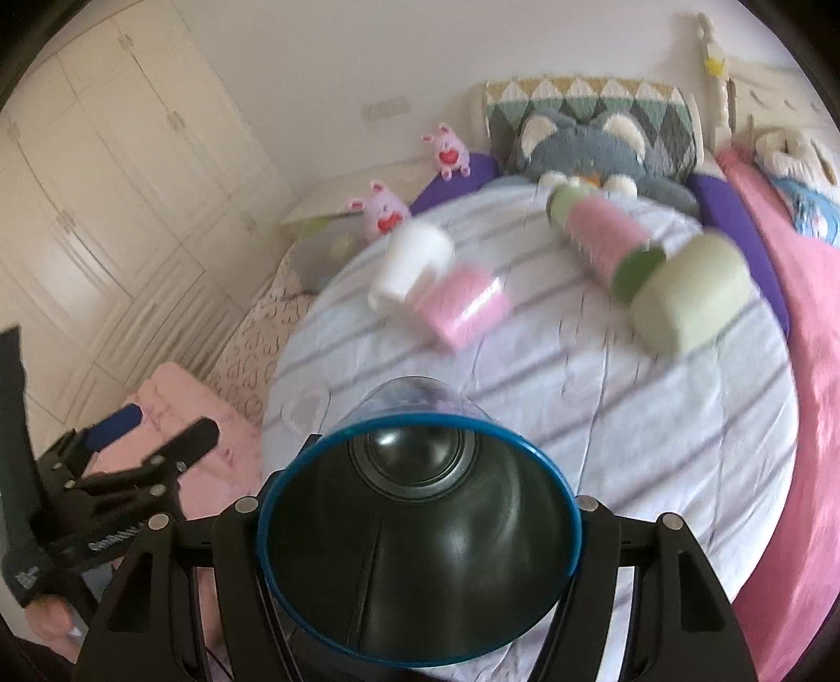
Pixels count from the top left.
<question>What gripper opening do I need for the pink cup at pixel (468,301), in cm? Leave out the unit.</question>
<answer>6.7</answer>
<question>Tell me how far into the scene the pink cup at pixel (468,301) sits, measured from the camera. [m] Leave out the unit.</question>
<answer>0.252</answer>
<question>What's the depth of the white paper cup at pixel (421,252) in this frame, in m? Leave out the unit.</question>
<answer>0.305</answer>
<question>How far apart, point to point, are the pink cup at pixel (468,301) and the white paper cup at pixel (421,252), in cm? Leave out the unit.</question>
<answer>8.7</answer>
